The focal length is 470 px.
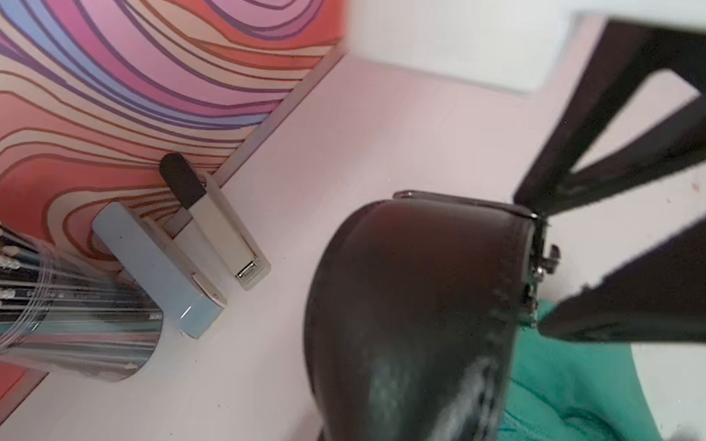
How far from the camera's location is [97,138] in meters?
0.444

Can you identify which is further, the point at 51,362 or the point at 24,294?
the point at 51,362

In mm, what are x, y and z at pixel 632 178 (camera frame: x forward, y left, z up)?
(135, -82, 12)

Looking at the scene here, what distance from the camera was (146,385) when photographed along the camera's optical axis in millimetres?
466

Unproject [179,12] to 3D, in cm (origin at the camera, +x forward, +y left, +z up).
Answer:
(43.2, 16.3, 18.5)

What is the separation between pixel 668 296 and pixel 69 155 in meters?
0.471

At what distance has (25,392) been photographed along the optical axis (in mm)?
507

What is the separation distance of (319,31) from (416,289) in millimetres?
536

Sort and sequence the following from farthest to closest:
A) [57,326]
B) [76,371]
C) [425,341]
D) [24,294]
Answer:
[76,371], [57,326], [24,294], [425,341]

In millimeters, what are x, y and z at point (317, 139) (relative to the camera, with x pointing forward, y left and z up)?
(521, 39, 86)

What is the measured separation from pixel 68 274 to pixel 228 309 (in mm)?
142

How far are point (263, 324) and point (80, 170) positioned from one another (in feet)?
0.719

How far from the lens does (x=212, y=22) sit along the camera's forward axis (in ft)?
1.515

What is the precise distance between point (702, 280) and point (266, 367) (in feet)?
1.298

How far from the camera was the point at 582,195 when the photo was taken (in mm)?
140

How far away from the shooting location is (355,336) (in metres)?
0.077

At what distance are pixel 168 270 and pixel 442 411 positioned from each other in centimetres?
41.6

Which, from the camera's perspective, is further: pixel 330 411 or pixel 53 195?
pixel 53 195

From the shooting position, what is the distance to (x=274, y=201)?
506mm

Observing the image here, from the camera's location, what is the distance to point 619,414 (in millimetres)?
311

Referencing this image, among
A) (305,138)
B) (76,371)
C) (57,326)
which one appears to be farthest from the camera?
(305,138)

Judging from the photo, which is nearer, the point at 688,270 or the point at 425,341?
the point at 425,341

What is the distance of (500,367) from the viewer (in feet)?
0.244
